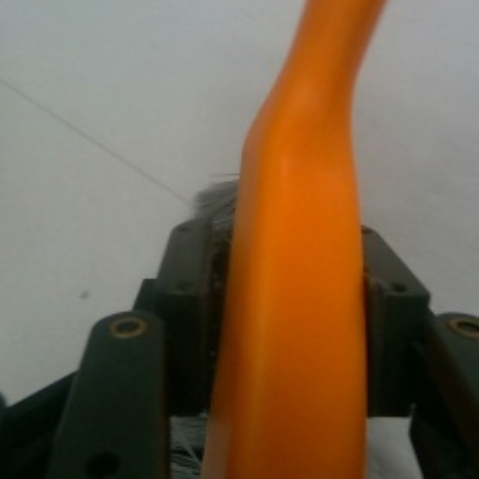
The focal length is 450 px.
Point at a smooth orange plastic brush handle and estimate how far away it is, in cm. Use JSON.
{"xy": [288, 411], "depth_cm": 6.9}
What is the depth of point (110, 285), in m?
0.152
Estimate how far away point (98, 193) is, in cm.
17.1
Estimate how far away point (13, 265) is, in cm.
16.5
